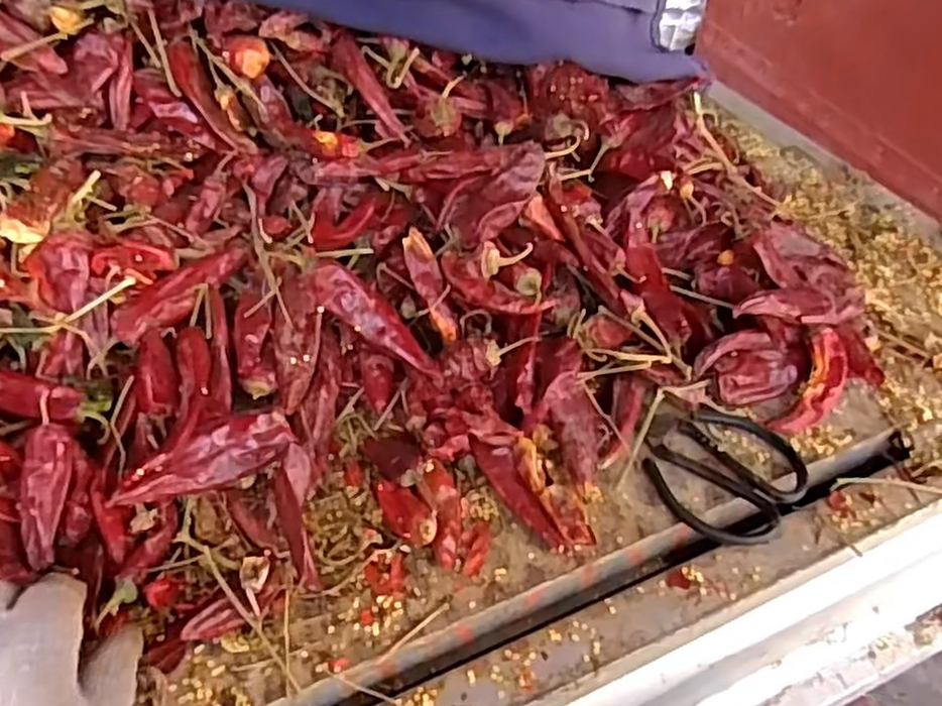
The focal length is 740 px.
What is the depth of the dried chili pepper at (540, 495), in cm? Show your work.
Edges: (472, 437), (569, 549)
True span ≈ 9.6 cm
Apparent span = √((569 − 472)² + (549 − 437)²) = 148 px
Distance from the camera = focal length × true span / apparent span = 740 × 9.6 / 148 = 48.0 cm
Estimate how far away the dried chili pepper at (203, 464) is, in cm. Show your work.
Edges: (112, 504), (284, 415)
True span ≈ 12.2 cm
Apparent span = √((284 − 112)² + (504 − 415)²) = 194 px
Distance from the camera = focal length × true span / apparent span = 740 × 12.2 / 194 = 46.5 cm
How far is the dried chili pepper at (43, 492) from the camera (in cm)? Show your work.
Edges: (49, 393), (27, 561)
True span ≈ 10.0 cm
Apparent span = √((49 − 27)² + (561 − 393)²) = 169 px
Distance from the camera = focal length × true span / apparent span = 740 × 10.0 / 169 = 43.8 cm
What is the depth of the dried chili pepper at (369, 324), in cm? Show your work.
Edges: (311, 273), (437, 367)
True span ≈ 10.8 cm
Apparent span = √((437 − 311)² + (367 − 273)²) = 157 px
Distance from the camera = focal length × true span / apparent span = 740 × 10.8 / 157 = 50.9 cm
